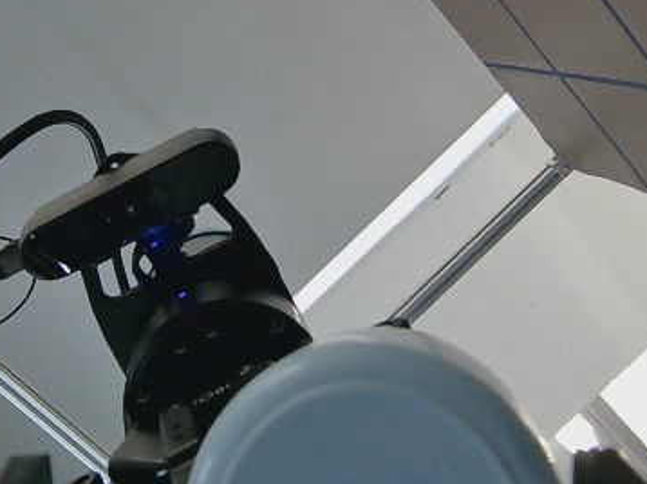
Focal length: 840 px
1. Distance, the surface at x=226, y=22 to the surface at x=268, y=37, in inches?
5.0
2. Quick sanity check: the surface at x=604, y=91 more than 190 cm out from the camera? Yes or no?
no
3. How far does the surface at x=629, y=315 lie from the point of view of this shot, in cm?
289.0
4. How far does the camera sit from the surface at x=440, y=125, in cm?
255.8
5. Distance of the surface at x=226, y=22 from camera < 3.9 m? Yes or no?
yes
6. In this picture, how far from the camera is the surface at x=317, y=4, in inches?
92.7
